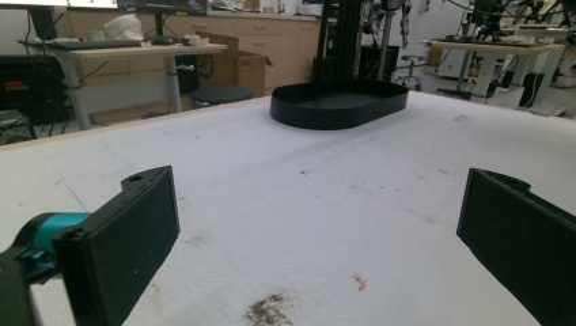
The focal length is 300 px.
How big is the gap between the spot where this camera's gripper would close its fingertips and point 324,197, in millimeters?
141

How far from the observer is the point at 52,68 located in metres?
1.990

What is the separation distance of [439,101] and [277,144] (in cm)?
41.6

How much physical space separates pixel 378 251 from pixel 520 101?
10.945 feet

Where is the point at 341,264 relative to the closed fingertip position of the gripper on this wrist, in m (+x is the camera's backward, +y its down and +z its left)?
(-0.069, 0.055, -0.024)

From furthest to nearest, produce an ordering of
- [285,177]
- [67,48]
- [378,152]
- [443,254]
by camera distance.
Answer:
1. [67,48]
2. [378,152]
3. [285,177]
4. [443,254]

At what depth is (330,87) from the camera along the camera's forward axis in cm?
60.3

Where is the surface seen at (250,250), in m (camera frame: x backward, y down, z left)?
(-0.191, 0.057, 0.024)

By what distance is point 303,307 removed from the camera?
0.154 m

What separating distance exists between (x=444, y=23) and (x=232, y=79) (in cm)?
299.4

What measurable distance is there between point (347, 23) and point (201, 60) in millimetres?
1398

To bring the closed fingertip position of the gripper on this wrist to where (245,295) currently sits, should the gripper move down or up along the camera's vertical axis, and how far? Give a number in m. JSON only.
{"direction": "down", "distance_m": 0.064}

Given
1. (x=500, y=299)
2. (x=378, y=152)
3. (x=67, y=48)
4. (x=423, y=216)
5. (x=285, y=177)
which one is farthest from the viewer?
(x=67, y=48)

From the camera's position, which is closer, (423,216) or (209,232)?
(209,232)

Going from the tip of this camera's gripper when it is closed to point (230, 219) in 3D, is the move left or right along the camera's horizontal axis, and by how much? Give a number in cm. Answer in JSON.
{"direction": "left", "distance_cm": 5.3}

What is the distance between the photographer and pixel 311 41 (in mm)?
3447

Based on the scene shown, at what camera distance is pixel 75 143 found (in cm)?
33.9

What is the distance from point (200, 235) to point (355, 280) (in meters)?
0.105

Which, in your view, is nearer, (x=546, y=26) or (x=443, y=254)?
(x=443, y=254)

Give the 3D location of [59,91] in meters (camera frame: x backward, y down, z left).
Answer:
(-2.059, -0.503, 1.613)

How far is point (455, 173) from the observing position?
0.304m

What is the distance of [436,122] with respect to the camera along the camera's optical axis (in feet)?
1.523

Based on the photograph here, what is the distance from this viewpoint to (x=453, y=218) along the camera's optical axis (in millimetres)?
231

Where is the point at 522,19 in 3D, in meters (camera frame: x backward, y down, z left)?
(-2.082, -1.020, -1.665)

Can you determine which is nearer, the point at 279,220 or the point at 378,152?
the point at 279,220

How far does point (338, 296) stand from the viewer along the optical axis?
16.1 centimetres

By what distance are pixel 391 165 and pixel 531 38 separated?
8.368 ft
